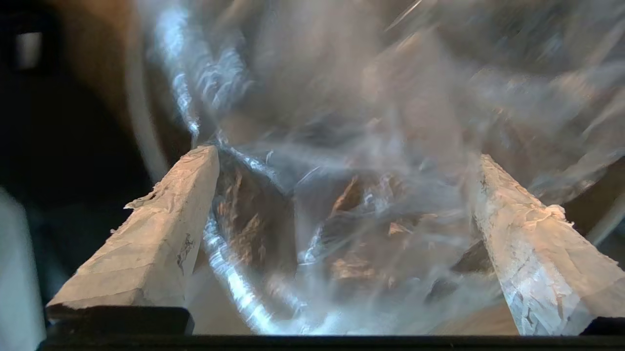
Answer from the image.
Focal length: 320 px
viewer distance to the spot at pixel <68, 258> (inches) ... 13.6
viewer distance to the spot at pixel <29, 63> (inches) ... 16.2
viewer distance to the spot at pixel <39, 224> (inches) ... 11.9
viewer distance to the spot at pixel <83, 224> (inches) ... 13.8
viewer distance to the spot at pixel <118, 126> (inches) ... 18.8
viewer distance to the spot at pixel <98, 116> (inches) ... 17.6
